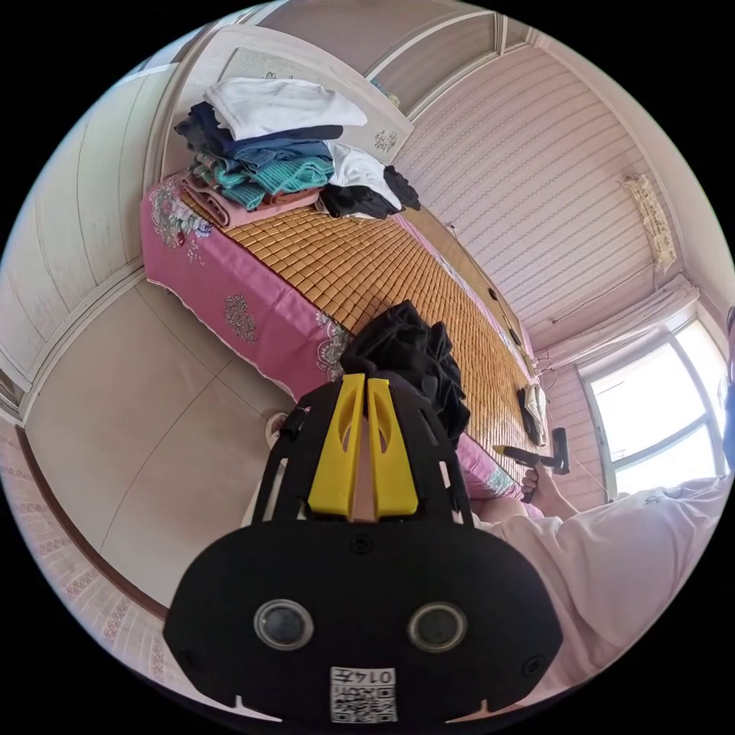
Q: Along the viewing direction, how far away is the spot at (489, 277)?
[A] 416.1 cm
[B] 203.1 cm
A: [B]
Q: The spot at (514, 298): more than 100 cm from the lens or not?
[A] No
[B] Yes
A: [B]
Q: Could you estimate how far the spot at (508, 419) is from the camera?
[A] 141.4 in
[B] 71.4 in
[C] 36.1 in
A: [C]
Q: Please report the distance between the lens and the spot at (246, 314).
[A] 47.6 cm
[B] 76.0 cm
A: [A]
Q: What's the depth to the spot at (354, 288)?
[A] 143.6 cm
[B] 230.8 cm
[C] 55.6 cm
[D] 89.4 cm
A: [C]
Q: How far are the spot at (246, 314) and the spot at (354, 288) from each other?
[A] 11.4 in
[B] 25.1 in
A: [A]
